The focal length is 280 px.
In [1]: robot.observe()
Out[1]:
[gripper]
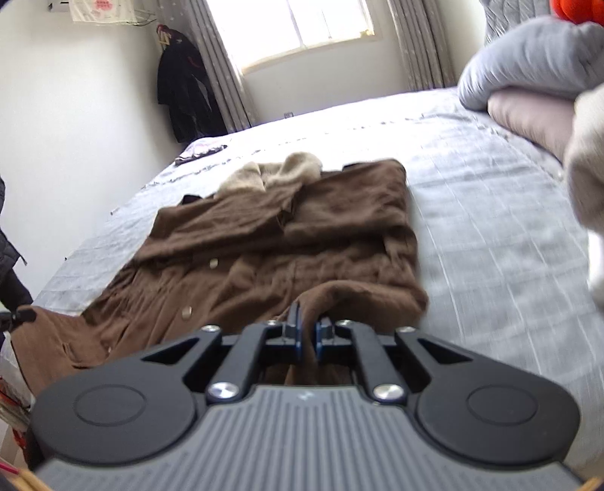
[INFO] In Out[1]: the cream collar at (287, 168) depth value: 61.5 cm
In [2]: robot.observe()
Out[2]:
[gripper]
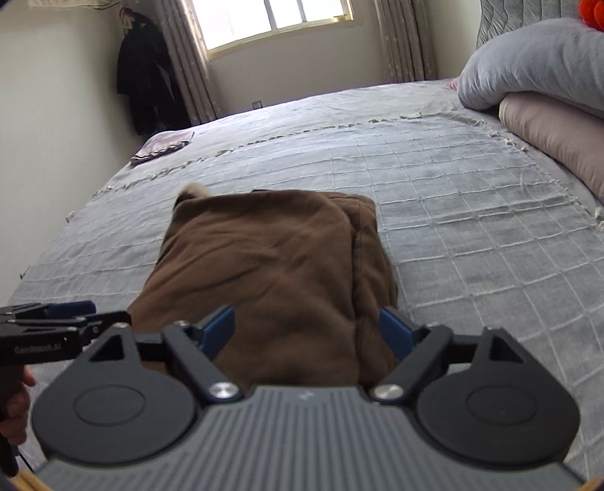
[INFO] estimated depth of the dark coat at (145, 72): 164.9 cm
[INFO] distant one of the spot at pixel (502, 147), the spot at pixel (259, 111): the spot at pixel (259, 111)
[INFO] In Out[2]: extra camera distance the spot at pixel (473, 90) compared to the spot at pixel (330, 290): 47.1 cm
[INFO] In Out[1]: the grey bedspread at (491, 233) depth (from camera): 32.2 cm
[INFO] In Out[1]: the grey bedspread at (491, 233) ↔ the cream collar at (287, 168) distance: 44.2 cm
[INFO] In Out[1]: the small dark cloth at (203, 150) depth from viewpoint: 134.7 cm
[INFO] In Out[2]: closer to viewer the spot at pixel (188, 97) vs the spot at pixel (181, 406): the spot at pixel (181, 406)
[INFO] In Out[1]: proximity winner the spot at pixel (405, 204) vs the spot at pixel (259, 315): the spot at pixel (259, 315)
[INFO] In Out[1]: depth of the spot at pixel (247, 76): 224.3 cm
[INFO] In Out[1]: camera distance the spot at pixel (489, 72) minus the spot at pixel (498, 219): 21.0 cm
